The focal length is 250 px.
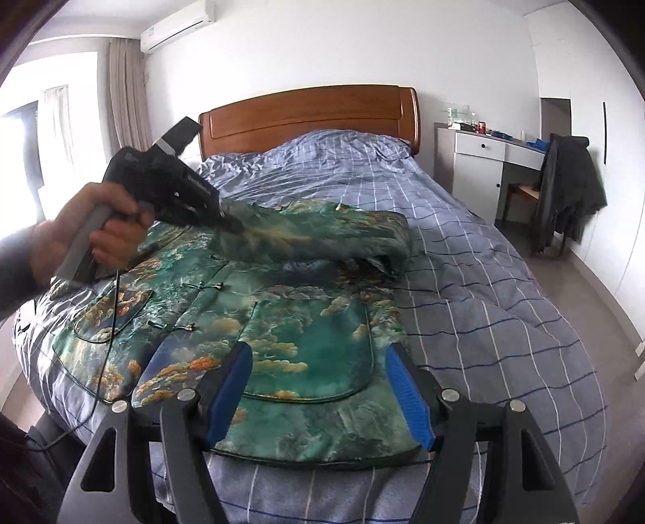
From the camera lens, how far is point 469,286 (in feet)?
1.11

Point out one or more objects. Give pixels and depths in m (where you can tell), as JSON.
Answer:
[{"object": "thin cable", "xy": [113, 325]}, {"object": "green brocade jacket", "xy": [282, 335], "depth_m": 0.263}, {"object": "blue checked quilt", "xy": [484, 282], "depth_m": 0.340}, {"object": "wooden headboard", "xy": [311, 117], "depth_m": 1.645}, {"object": "dark coat", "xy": [569, 190]}, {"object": "white desk", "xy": [484, 161], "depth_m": 1.337}]

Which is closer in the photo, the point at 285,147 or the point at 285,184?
the point at 285,184

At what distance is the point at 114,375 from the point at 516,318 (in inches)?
20.91

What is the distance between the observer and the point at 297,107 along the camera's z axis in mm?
1615

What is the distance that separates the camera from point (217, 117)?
168.5 cm

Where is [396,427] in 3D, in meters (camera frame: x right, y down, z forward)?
(0.058, 0.109, 0.153)

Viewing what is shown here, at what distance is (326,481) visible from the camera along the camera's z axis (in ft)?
0.52

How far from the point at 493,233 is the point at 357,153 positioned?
1118mm

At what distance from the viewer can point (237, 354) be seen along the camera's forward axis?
0.10 metres

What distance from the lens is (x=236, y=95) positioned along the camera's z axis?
1657 millimetres

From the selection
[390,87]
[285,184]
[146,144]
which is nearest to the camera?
[285,184]

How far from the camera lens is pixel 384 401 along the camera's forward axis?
175mm

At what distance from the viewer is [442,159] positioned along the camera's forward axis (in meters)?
1.62

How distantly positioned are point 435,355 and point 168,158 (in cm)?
36.2

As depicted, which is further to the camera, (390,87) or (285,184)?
(390,87)

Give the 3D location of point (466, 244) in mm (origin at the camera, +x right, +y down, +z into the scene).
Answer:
(305, -70, 443)

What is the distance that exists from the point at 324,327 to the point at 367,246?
0.434ft
